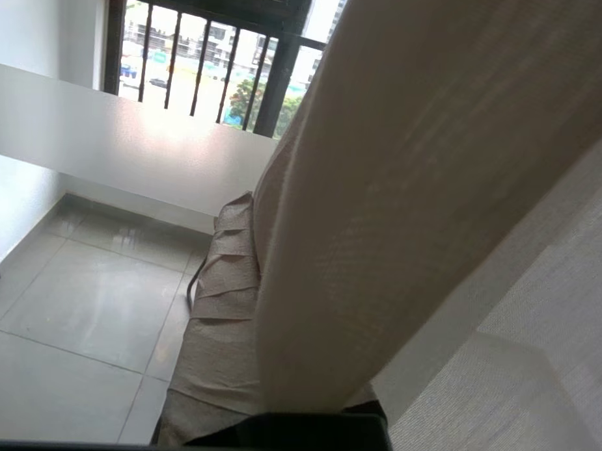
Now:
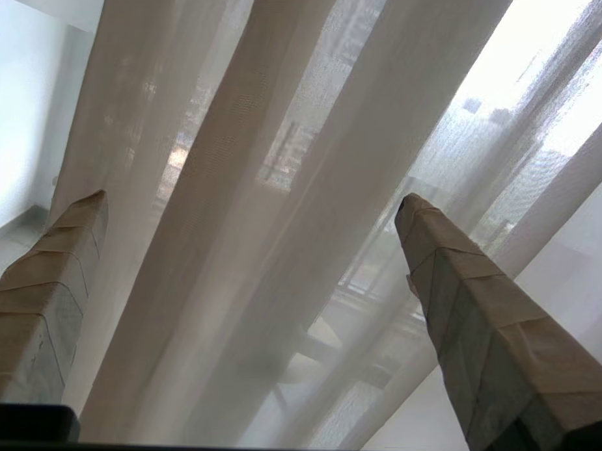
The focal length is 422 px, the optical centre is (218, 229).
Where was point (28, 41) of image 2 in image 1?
[17, 32]
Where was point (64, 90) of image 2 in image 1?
[69, 70]
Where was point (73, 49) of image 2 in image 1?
[69, 25]
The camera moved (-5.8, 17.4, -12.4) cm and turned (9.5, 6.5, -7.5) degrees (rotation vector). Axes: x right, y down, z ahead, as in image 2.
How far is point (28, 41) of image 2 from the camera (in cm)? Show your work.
In image 1: (17, 32)
Lens distortion: small
With the camera's turn undone = (17, 32) rotated by (-9.5, -6.5, 7.5) degrees = (-6, 76)
Shift in y = 76 - 41 = 35 px
Pixels from centre = 76 - 229 = -153 px
Depth = (focal length * move down - pixels from centre * move ahead) / shift = (422 * 17.4 - (-153) * (-12.4)) / 35 = (7342.8 - 1897.2) / 35 = 5445.6 / 35 = 155.6 cm
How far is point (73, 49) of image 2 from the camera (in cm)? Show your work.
In image 1: (69, 25)
Lens distortion: small
With the camera's turn undone = (69, 25) rotated by (-9.5, -6.5, 7.5) degrees = (48, 79)
Shift in y = 79 - 49 = 30 px
Pixels from centre = 79 - 229 = -150 px
Depth = (focal length * move down - pixels from centre * move ahead) / shift = (422 * 17.4 - (-150) * (-12.4)) / 30 = (7342.8 - 1860) / 30 = 5482.8 / 30 = 182.8 cm
